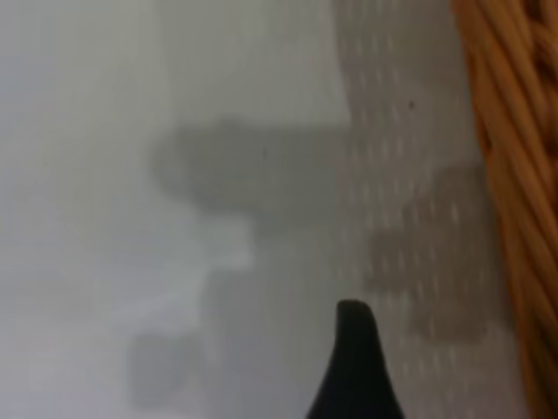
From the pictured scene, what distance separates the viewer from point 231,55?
0.200 meters

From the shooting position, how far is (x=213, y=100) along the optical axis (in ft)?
0.656

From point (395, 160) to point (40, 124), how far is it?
0.131 m

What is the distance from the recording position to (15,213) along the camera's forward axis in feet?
0.647

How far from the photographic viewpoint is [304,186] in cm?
20.1

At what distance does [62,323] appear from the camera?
0.647 ft

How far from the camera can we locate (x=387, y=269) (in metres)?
0.200

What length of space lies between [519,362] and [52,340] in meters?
0.173

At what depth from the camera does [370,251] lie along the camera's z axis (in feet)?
0.657

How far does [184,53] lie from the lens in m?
0.200

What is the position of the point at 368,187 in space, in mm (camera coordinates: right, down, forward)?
(31, -11, 200)

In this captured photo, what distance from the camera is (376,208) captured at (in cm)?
19.9

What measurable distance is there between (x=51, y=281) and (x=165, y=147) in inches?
2.54

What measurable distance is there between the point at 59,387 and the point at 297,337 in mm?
89

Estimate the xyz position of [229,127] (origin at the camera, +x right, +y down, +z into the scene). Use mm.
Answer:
(-21, -33, 200)

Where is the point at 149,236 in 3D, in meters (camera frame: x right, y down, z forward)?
(-0.050, 0.008, 0.199)

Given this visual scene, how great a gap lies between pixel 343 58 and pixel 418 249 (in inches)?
3.02

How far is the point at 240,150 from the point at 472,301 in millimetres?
103
